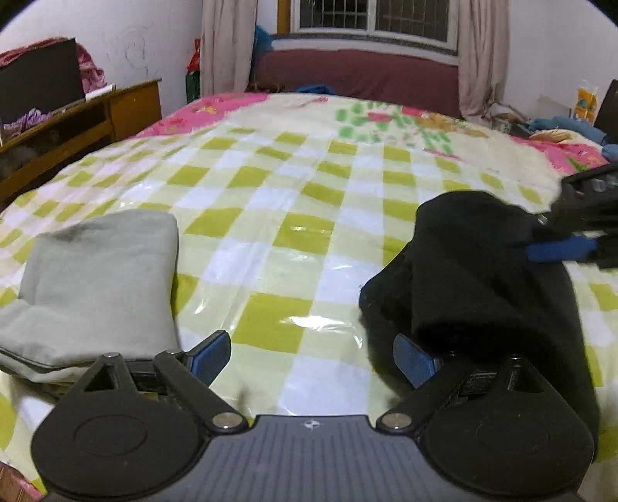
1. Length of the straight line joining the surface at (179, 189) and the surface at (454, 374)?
about 41.3 cm
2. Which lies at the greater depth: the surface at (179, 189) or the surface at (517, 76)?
the surface at (517, 76)
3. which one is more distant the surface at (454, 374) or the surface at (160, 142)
the surface at (160, 142)
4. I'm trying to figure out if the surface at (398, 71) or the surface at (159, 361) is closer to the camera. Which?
the surface at (159, 361)
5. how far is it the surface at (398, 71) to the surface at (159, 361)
about 217.0 cm
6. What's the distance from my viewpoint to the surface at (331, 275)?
about 25.7 cm
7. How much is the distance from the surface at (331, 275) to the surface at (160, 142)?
about 60.2 cm
